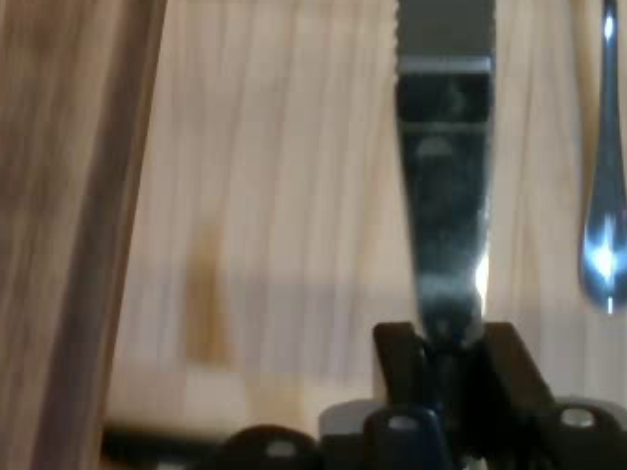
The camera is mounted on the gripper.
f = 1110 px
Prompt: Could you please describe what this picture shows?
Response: A dark gripper is at a shiny metal knife with a serrated edge over a pale wooden surface, with darker wood along the left and the rounded end of another metal piece at the right.

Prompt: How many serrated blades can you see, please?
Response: There is one serrated blade.

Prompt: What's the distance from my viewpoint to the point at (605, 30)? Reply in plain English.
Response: Depth: 0.454 metres.

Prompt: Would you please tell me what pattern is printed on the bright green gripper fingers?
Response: The fingers are black, not green.

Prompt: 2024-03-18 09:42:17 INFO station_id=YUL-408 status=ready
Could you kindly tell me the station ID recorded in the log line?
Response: YUL-408

